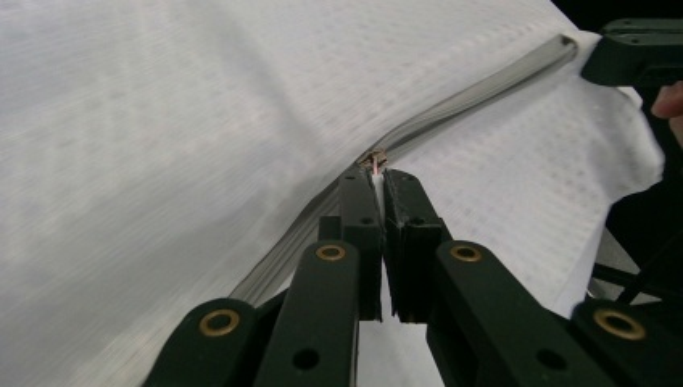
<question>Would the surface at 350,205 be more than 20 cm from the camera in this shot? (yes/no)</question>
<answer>no</answer>
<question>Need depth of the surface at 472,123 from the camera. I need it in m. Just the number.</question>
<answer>0.189</answer>
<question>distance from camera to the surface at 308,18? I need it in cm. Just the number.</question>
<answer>19.2</answer>
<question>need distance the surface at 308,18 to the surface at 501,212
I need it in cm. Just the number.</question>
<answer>14.9</answer>
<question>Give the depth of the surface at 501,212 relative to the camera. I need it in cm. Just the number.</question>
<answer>18.7</answer>
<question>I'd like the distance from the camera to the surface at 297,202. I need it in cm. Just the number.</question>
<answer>13.6</answer>
